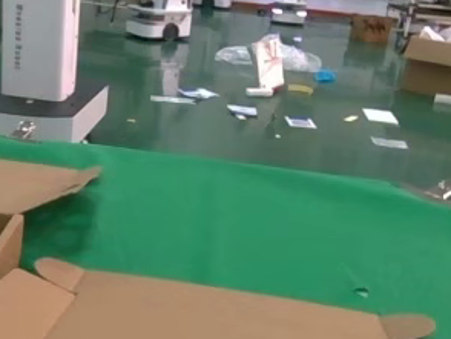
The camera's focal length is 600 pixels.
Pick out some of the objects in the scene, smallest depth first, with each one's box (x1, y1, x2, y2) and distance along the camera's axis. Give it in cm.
- clear plastic bag: [215, 43, 322, 74]; 489.7 cm
- brown cardboard box: [350, 14, 396, 43]; 628.0 cm

